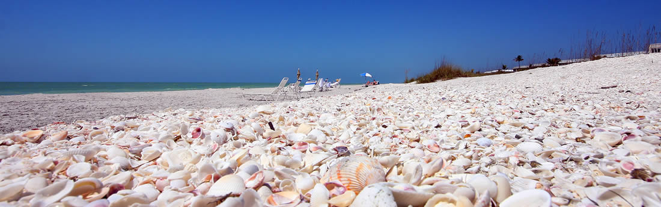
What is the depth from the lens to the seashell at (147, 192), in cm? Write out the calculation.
Edge pixels: (136, 187), (156, 198)
Real size across the line of sight ≈ 2.9 cm
Apparent size = √((156 - 136)² + (198 - 187)²) = 23 px
Focal length ≈ 290 px
Distance from the camera = focal length · real size / apparent size = 290 · 2.9 / 23 = 36.6 cm
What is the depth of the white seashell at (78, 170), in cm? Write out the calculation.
Edge pixels: (65, 171), (91, 168)
Real size across the line of sight ≈ 3.7 cm
Apparent size = √((91 - 65)² + (171 - 168)²) = 26 px
Distance from the camera = focal length · real size / apparent size = 290 · 3.7 / 26 = 41.3 cm
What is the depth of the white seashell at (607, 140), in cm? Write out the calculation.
Edge pixels: (595, 134), (620, 142)
Real size across the line of sight ≈ 4.5 cm
Apparent size = √((620 - 595)² + (142 - 134)²) = 26 px
Distance from the camera = focal length · real size / apparent size = 290 · 4.5 / 26 = 50.2 cm
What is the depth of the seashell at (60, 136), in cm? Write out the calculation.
Edge pixels: (49, 138), (68, 133)
Real size across the line of sight ≈ 4.4 cm
Apparent size = √((68 - 49)² + (138 - 133)²) = 20 px
Distance from the camera = focal length · real size / apparent size = 290 · 4.4 / 20 = 63.8 cm
